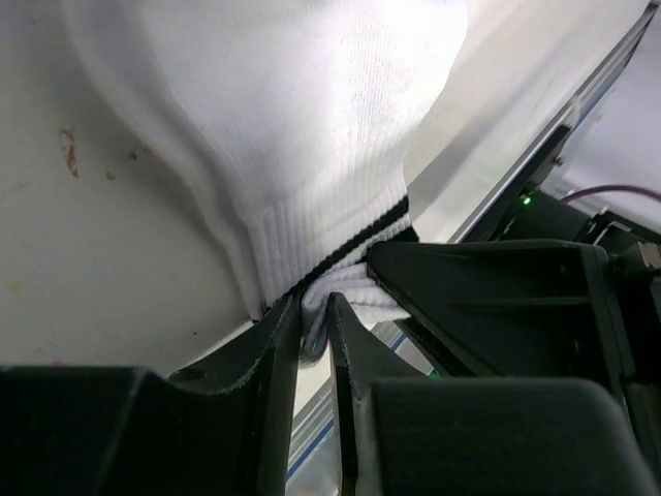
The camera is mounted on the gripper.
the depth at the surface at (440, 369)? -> 16.3 centimeters
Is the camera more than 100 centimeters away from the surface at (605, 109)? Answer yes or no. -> No
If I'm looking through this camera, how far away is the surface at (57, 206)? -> 6.9 centimeters
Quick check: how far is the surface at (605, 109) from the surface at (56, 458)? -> 68.3 centimeters
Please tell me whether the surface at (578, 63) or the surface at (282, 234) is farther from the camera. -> The surface at (578, 63)
